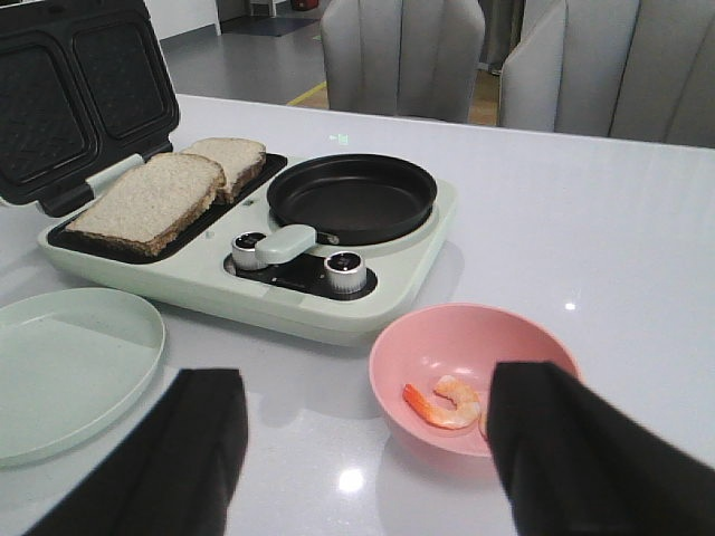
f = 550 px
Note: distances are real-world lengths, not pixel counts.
[request] What is the direct line distance between the spot at (144, 53) and the spot at (650, 275)?
[reply] 59.3 centimeters
[request] At what distance from the camera does the spot at (245, 409) appear?
[reply] 11.3 centimeters
[request] Which of the two, the spot at (144, 53) or the spot at (105, 207), is further from the camera?
[reply] the spot at (144, 53)
[request] Estimate how far from the lens the spot at (43, 271) is.
[reply] 56.9 centimeters
[request] What is the distance between the camera and the spot at (183, 444)?
[reply] 9.0 centimeters
[request] From this vantage point, how far off is the spot at (275, 510)?
[reply] 33.9 centimeters
